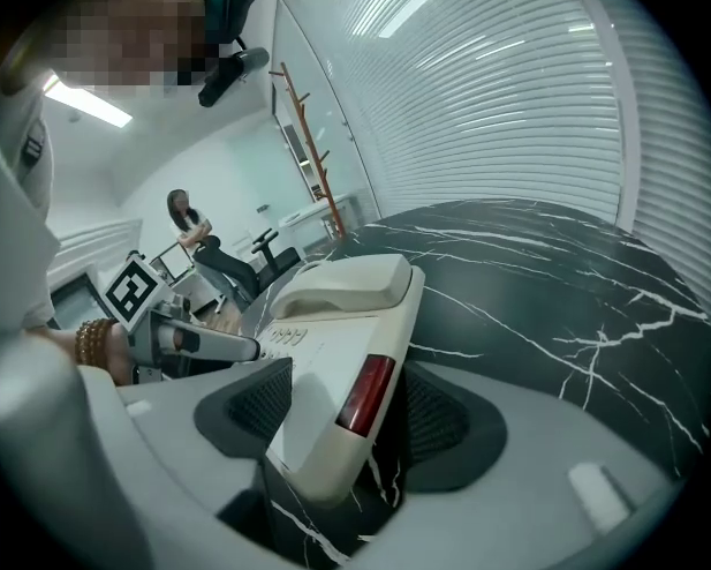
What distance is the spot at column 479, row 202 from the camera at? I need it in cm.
41.6cm
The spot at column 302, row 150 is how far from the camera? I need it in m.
2.451m
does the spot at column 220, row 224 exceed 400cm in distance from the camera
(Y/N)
N
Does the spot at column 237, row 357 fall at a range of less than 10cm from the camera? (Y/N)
N
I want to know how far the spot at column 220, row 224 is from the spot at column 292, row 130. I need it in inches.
80.0in
